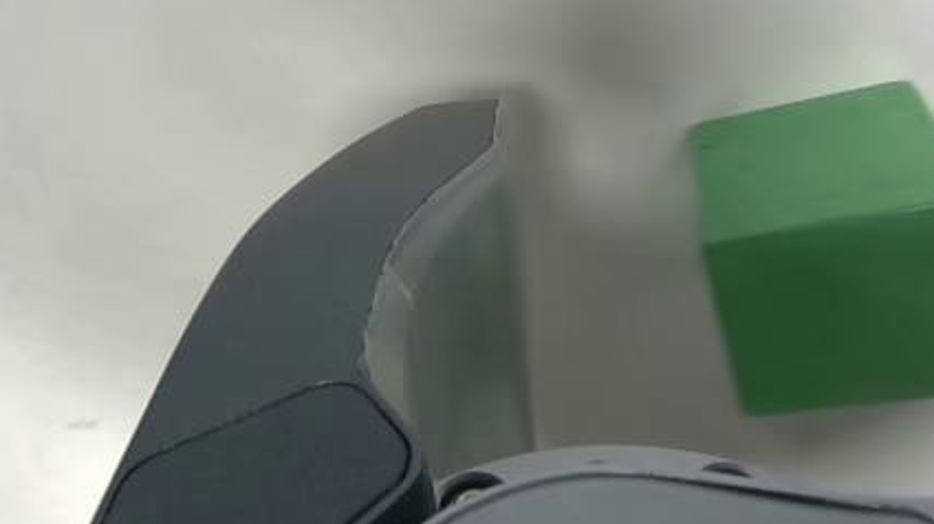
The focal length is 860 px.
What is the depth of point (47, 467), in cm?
25.5
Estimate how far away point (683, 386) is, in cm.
19.9
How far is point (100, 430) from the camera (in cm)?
24.2
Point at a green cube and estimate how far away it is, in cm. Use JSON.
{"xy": [840, 245], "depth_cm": 12.7}
